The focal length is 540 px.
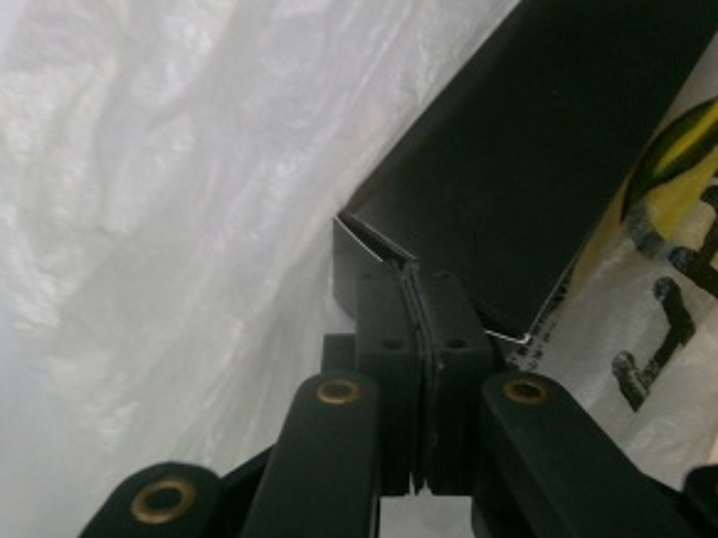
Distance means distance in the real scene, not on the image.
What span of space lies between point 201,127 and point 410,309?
14.2 centimetres

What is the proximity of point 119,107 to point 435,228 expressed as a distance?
0.16m

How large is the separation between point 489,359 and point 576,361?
6.2 centimetres

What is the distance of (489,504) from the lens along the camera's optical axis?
0.07 m

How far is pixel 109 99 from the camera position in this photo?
0.20 m

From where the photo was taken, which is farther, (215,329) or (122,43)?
(122,43)

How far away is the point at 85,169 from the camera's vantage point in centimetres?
19.0

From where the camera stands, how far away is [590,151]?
0.366 ft

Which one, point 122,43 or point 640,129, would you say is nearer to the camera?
point 640,129

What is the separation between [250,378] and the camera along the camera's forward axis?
0.523 ft

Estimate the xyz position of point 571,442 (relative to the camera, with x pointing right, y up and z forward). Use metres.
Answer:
(0.024, -0.020, 0.062)

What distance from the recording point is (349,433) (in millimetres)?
64

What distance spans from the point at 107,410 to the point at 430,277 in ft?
0.36

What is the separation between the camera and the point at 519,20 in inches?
5.36

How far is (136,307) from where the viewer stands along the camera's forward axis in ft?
0.55

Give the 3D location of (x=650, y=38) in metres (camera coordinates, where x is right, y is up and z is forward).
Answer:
(0.078, 0.062, 0.144)

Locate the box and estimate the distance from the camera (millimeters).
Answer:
[553, 134], 114 millimeters

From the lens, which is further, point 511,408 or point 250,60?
point 250,60
